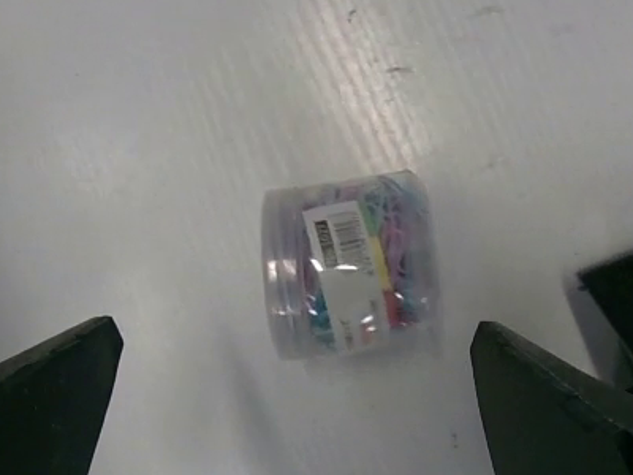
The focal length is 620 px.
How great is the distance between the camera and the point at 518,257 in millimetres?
235

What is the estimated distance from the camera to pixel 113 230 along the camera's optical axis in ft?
0.83

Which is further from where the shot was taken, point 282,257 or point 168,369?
point 168,369

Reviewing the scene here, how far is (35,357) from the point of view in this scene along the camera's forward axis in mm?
115

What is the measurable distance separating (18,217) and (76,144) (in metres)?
0.04

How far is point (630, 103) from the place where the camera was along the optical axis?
228 mm

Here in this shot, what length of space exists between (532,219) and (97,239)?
6.80 inches

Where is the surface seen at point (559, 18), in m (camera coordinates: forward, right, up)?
(0.230, 0.090, 0.081)

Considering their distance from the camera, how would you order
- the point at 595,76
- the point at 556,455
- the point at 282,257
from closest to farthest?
1. the point at 556,455
2. the point at 282,257
3. the point at 595,76

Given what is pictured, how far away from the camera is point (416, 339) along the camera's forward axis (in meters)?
0.24

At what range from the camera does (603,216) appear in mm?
230

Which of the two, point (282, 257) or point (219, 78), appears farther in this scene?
point (219, 78)

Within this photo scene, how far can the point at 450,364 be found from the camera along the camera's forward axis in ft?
0.78

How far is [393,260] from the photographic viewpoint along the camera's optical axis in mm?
192

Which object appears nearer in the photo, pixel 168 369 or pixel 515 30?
pixel 515 30

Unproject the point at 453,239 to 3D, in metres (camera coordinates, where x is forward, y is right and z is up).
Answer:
(0.237, 0.052, -0.001)

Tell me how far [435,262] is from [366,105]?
66 millimetres

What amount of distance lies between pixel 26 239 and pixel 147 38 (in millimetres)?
97

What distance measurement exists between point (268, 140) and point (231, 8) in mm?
53

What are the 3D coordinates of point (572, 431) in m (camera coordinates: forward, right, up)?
(0.091, 0.038, -0.029)

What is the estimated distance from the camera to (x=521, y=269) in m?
0.23

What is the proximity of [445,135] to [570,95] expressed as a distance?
0.05m

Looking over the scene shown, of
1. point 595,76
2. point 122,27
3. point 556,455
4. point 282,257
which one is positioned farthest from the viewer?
point 122,27
